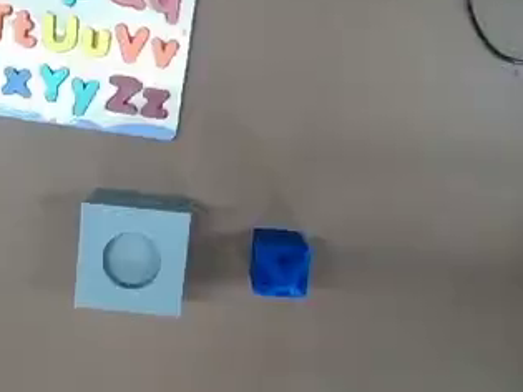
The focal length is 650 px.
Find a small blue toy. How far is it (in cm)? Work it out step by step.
Pixel: (283, 253)
Edges: (251, 261), (309, 265)
Apparent size = √((309 - 251)² + (265 - 261)²) = 58 px
Actual size ≈ 4.9 cm
Distance from the camera = focal length × actual size / apparent size = 650 × 4.9 / 58 = 54.9 cm
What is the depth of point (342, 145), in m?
0.600
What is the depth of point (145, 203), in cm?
56.5
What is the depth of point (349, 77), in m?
0.587
